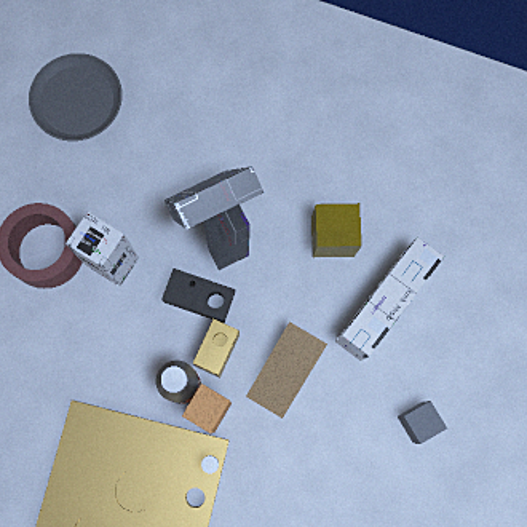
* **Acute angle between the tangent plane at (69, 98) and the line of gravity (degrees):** 90
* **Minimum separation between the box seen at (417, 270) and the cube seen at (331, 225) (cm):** 4.8
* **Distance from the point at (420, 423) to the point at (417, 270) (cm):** 19.2
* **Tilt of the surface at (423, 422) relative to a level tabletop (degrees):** 0
